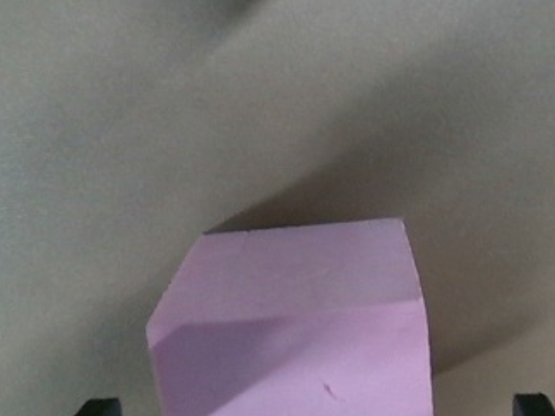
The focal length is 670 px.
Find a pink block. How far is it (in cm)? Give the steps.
Pixel: (288, 332)
Edges: (159, 391), (429, 368)
Apparent span = sqrt((429 - 159)^2 + (391 - 368)^2) = 271 px
Actual span: about 6.1 cm
Distance from the camera = focal length * actual span / apparent span = 670 * 6.1 / 271 = 15.1 cm
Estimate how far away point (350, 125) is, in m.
0.20
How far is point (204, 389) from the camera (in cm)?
15.0
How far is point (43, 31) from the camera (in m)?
0.19
